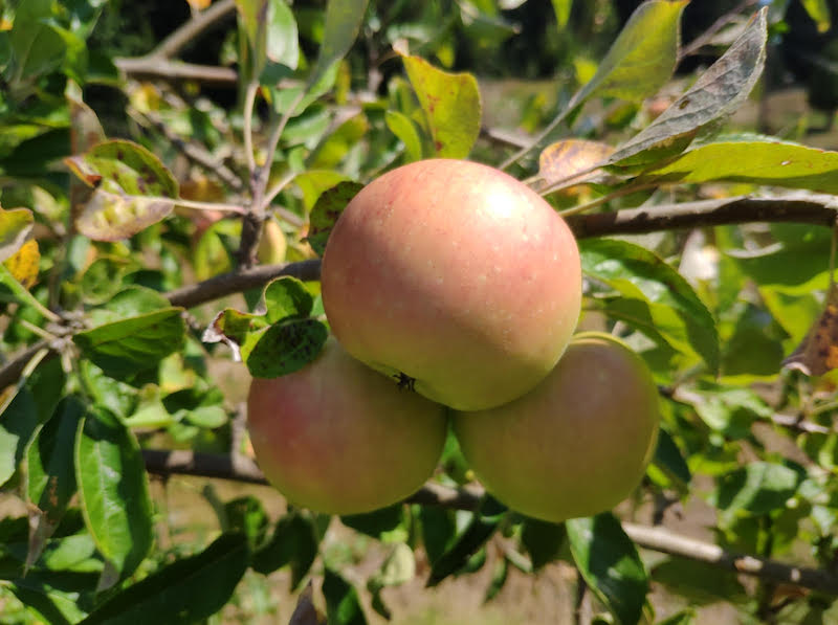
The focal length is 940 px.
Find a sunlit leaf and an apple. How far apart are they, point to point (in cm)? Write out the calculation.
Sunlit leaf: pixel (701, 101), depth ≈ 27.6 cm
Apple: pixel (453, 281), depth ≈ 27.1 cm
Gap across the image ≈ 9.0 cm
Depth gap = 27.6 - 27.1 = 0.5 cm
Distance = √(gap across the image² + depth gap²) = √(9.0² + 0.5²) = 9.0 cm
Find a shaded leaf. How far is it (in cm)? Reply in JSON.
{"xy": [113, 490], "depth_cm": 31.2}
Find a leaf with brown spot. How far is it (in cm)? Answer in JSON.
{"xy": [123, 190], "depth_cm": 33.9}
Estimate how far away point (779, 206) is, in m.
0.30
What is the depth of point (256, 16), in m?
0.37
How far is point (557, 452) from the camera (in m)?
0.32
